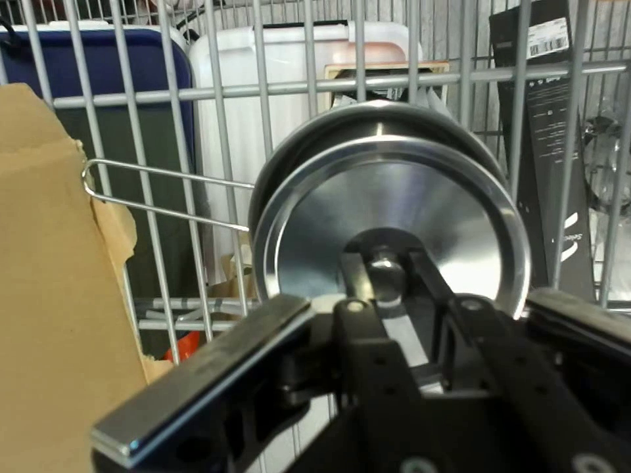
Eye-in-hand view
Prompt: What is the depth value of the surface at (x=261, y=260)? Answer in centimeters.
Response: approx. 18.6cm

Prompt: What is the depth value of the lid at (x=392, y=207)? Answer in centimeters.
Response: approx. 17.8cm

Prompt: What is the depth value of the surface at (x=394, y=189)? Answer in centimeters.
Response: approx. 17.6cm

